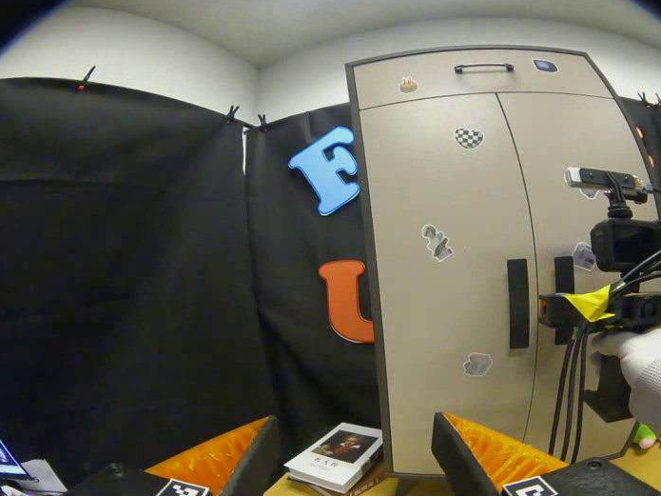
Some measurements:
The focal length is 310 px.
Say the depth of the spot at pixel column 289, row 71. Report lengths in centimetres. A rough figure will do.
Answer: Depth: 145 cm.
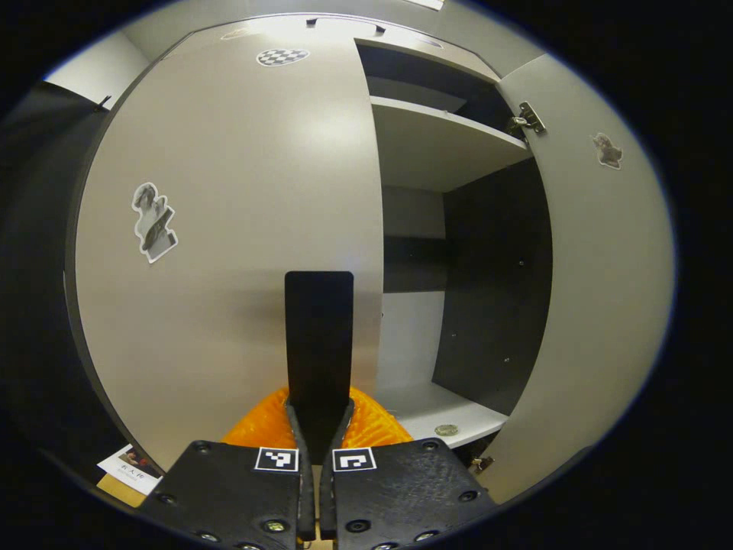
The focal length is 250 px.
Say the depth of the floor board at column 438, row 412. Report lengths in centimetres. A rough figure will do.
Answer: Depth: 34 cm.
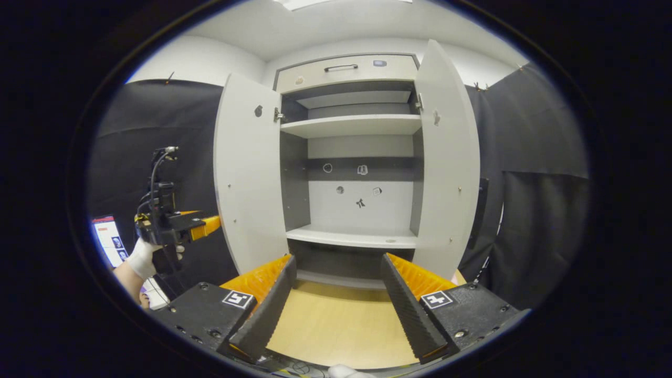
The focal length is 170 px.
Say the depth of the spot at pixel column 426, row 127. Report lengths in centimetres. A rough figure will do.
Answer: Depth: 38 cm.
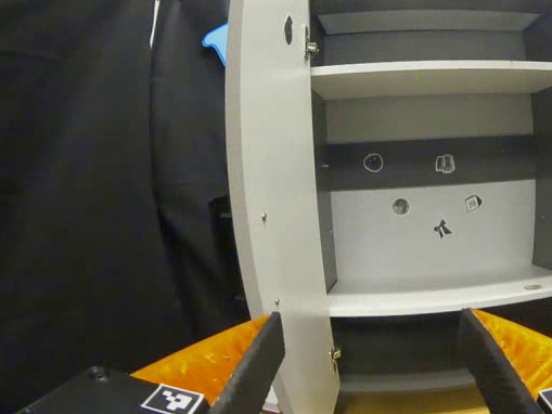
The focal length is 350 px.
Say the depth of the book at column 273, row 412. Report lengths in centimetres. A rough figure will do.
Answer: Depth: 59 cm.
